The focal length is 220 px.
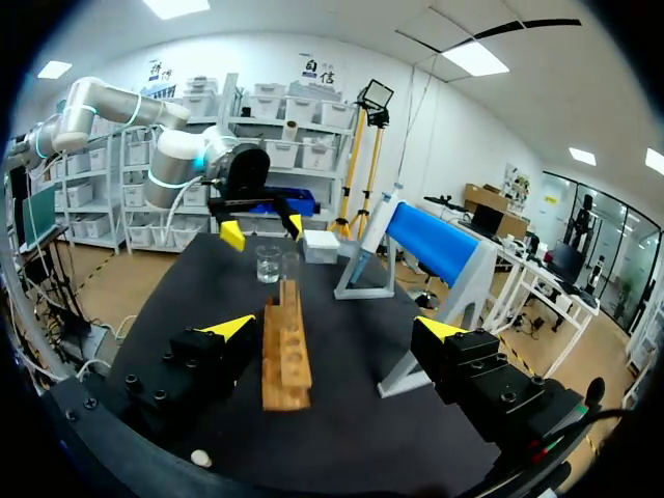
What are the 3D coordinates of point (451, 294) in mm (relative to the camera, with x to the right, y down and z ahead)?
(143, 64, 240)

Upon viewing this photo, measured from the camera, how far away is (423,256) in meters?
0.314

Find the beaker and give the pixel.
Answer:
(269, 265)

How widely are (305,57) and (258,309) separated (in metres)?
2.618

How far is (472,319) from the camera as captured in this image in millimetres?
260

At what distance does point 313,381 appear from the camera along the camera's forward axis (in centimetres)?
30.7

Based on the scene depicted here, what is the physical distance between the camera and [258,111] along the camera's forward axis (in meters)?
1.612

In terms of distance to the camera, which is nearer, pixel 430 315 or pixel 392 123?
pixel 430 315

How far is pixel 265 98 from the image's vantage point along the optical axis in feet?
5.125

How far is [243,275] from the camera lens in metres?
0.562

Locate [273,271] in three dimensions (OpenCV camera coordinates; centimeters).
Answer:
(-16.3, 7.3, 54.7)

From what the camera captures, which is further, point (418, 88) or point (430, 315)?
point (418, 88)

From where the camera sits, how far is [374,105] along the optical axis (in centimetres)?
160.8

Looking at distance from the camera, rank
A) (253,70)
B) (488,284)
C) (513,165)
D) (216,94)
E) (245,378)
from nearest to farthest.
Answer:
(488,284), (245,378), (216,94), (253,70), (513,165)

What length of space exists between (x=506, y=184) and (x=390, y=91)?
3280 mm

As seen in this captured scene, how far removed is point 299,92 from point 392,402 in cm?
259.1

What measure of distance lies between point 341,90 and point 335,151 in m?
0.763

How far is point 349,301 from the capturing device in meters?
0.536
